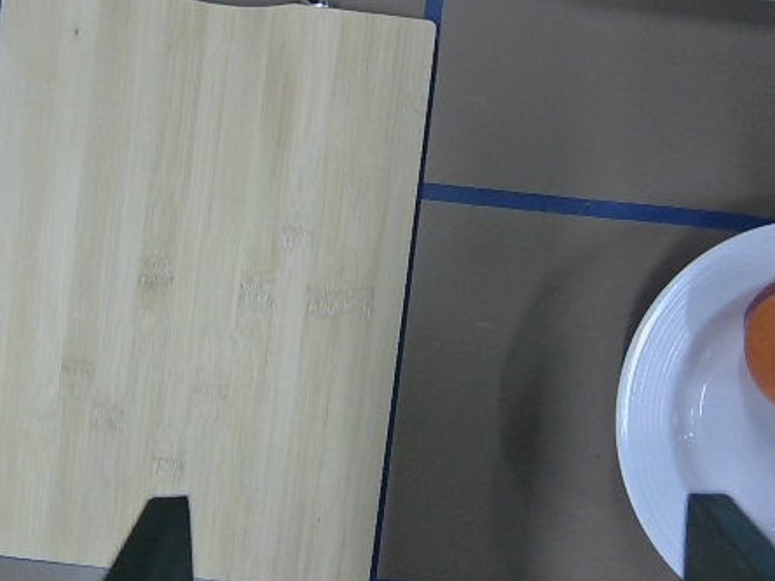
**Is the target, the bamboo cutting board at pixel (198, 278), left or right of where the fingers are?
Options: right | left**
left

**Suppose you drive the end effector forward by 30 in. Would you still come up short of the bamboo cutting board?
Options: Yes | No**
No

